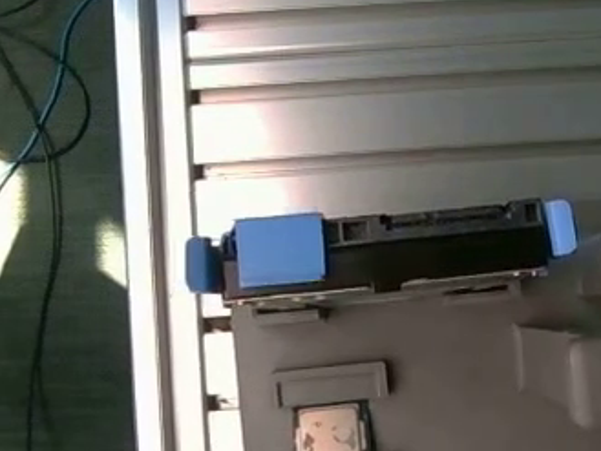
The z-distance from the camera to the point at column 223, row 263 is 0.22 m.
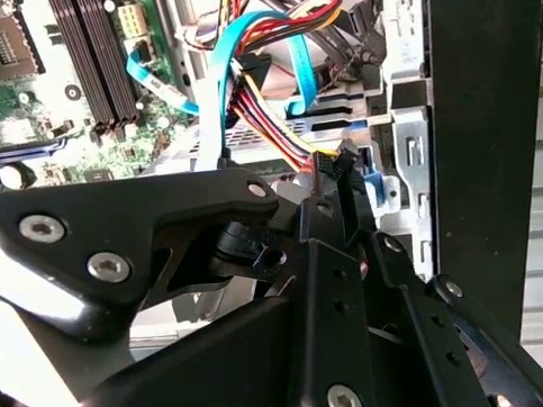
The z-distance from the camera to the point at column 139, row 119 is 0.33 m.
